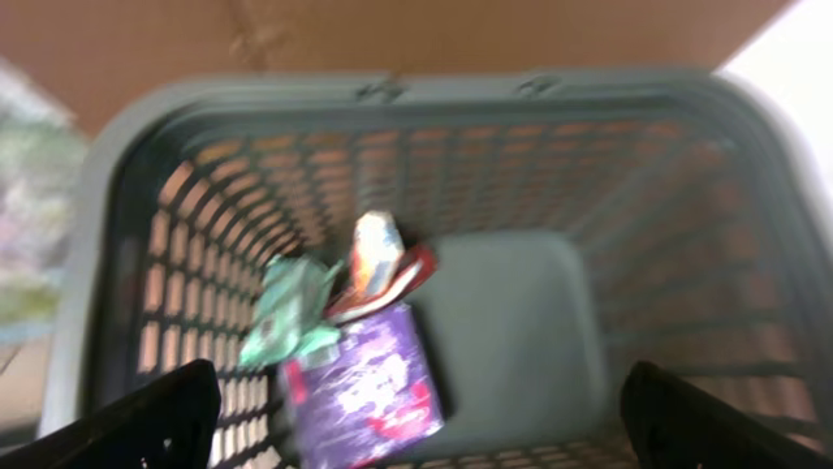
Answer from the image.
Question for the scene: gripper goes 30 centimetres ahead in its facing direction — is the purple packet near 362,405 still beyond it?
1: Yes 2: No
2
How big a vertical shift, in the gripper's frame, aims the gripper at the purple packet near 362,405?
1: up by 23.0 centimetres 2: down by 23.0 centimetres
2
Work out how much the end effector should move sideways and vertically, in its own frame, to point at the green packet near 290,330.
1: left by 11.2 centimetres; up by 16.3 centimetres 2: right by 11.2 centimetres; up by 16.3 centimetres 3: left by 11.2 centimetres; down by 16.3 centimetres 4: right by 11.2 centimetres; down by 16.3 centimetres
3
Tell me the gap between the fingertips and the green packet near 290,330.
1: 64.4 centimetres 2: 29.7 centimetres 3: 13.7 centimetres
2
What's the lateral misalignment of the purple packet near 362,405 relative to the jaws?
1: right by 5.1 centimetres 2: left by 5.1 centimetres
2
